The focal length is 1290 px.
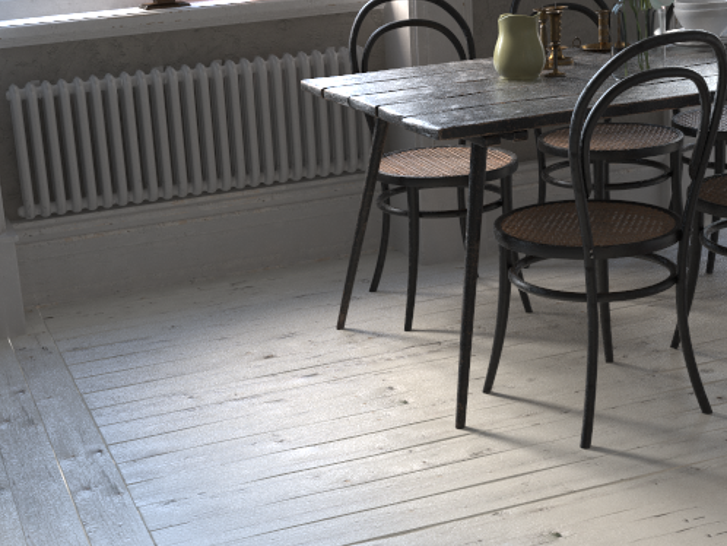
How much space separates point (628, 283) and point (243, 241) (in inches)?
50.0

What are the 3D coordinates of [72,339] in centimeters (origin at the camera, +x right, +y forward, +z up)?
(-87, 382, -20)

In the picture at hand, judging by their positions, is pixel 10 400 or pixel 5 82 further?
pixel 5 82

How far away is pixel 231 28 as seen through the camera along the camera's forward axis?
4157 mm

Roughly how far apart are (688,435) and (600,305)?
0.48 metres

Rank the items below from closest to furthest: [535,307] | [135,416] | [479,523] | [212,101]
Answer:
[479,523] → [135,416] → [535,307] → [212,101]

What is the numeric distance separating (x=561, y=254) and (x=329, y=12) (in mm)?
1683

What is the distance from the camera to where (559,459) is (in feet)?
9.44

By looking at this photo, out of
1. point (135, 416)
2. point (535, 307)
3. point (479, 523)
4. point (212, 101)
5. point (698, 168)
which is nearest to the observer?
point (479, 523)

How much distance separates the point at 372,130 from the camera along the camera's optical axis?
3.91 meters

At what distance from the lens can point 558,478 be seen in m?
2.79

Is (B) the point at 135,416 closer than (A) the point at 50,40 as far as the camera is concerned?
Yes

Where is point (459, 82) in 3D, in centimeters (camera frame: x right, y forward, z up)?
(25, 339, 50)

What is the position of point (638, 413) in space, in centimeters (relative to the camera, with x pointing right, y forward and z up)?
(65, 309, -33)

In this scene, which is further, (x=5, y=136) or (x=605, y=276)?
(x=5, y=136)

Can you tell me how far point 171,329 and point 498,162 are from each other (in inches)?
42.7

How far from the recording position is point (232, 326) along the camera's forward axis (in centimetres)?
384

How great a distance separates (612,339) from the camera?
3569mm

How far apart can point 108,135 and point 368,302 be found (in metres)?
0.99

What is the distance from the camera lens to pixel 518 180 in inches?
173

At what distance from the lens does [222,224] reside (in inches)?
169

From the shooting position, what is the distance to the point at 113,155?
13.4 feet

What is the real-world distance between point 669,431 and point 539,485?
401mm
